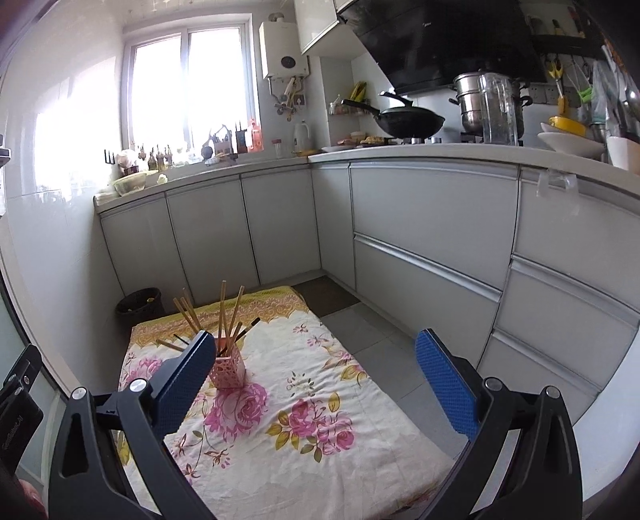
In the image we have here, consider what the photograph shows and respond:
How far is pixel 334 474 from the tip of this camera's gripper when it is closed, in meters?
0.333

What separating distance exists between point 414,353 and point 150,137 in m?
2.138

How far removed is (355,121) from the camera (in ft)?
5.100

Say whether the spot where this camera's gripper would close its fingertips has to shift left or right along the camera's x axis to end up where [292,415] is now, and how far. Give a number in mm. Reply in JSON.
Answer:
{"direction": "left", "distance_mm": 47}

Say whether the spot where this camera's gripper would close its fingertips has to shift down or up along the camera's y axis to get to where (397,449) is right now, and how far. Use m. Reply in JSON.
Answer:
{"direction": "down", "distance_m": 0.268}

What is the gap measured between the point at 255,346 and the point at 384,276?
611 mm

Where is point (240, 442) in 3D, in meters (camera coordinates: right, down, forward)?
(-0.138, 0.324, 0.350)

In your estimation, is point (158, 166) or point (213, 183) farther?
point (158, 166)

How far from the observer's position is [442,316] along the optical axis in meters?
0.743

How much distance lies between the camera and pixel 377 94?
132.6 cm

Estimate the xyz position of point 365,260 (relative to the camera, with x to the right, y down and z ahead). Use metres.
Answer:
(0.220, -0.018, 1.095)

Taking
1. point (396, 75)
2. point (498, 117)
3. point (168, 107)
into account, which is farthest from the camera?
point (168, 107)

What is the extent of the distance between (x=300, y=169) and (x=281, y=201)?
0.205 meters

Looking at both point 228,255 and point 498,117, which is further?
point 228,255

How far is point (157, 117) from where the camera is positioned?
4.335 feet

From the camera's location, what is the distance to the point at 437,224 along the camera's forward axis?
67.7cm

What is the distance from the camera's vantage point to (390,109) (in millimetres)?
861

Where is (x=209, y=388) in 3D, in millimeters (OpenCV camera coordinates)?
(-245, 283, 477)

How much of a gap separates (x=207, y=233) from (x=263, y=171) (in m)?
0.432

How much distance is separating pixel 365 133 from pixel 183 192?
1.244m

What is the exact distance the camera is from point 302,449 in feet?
1.101

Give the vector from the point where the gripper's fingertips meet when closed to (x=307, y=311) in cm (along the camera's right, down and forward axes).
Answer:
(-2.8, 10.5, 60.4)

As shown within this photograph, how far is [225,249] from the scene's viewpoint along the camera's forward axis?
1250mm

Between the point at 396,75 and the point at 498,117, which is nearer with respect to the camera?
the point at 498,117

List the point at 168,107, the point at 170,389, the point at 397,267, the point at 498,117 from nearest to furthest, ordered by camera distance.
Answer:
the point at 170,389 → the point at 498,117 → the point at 397,267 → the point at 168,107

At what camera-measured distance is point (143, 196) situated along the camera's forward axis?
3.115 feet

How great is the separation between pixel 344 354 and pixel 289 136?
64.63 inches
